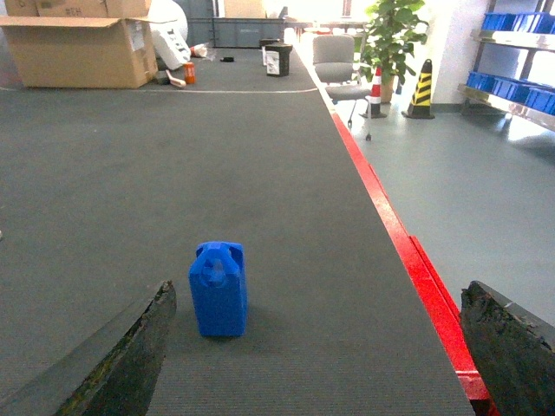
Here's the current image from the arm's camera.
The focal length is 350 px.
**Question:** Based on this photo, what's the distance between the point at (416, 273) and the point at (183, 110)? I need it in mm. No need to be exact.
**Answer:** 940 mm

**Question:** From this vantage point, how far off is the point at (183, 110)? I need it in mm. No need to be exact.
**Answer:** 1126 mm

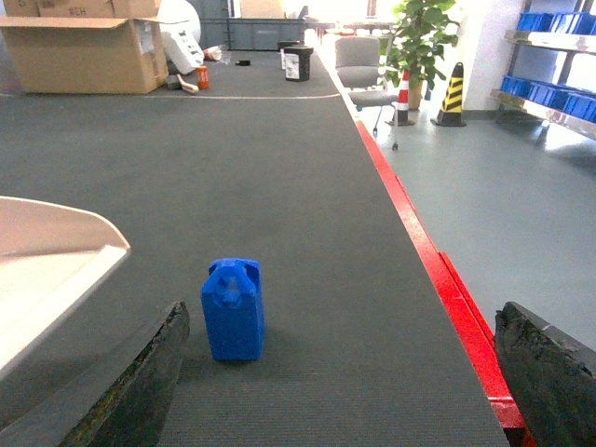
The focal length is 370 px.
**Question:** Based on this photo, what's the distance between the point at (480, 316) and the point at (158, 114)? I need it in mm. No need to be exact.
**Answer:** 1087 mm

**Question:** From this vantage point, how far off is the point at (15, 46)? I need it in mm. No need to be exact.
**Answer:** 1309 mm

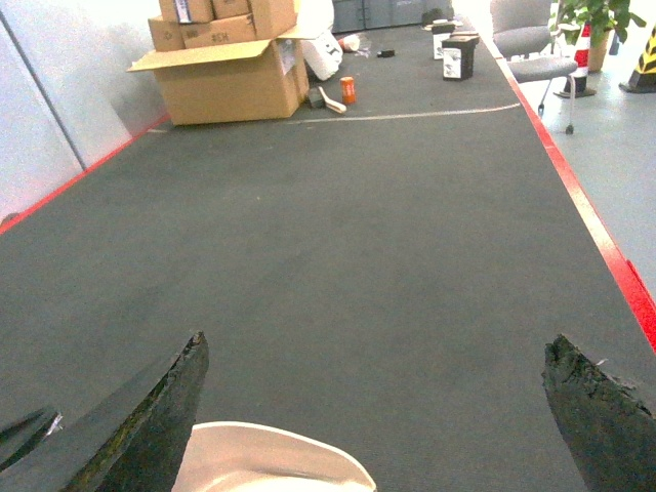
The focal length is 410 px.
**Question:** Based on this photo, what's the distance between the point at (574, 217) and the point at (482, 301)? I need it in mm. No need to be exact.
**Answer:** 293 mm

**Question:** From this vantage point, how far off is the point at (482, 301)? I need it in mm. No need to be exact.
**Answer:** 605 mm

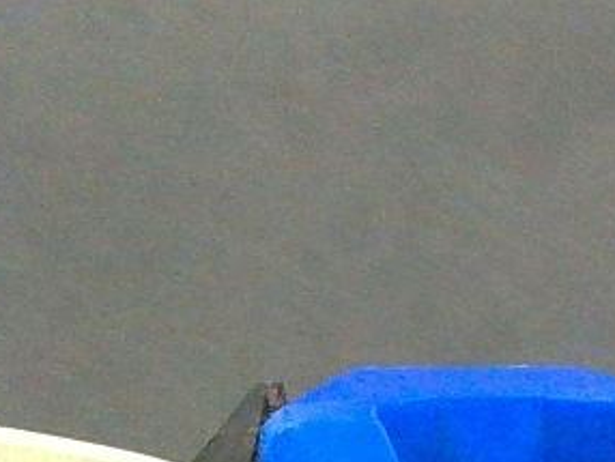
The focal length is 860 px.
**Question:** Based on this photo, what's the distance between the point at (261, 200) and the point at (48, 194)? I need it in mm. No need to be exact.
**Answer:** 110 mm

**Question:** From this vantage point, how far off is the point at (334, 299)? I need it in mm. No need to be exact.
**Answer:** 370 mm

